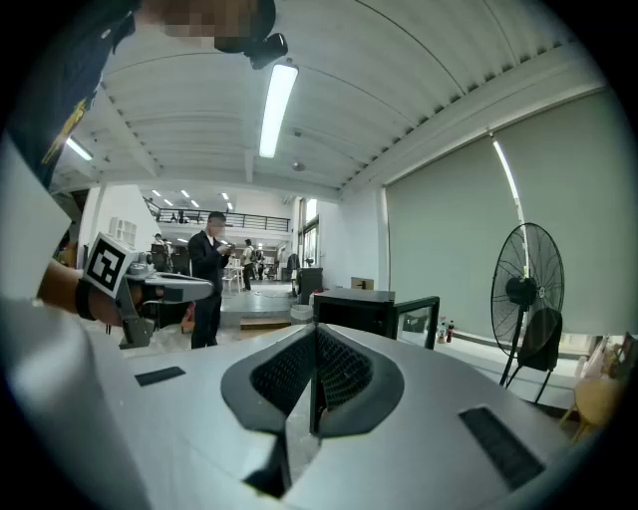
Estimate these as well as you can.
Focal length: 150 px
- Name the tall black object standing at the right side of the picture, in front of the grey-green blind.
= It is a black pedestal fan.
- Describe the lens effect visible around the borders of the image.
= Fisheye distortion with dark, rounded corners
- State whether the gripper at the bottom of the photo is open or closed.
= Mostly closed, with a narrow gap
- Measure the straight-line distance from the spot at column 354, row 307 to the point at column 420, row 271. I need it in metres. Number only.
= 1.55
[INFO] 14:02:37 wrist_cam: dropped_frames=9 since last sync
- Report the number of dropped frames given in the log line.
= The log line reports 9 dropped frames since the last sync.
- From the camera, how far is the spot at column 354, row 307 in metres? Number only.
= 0.70
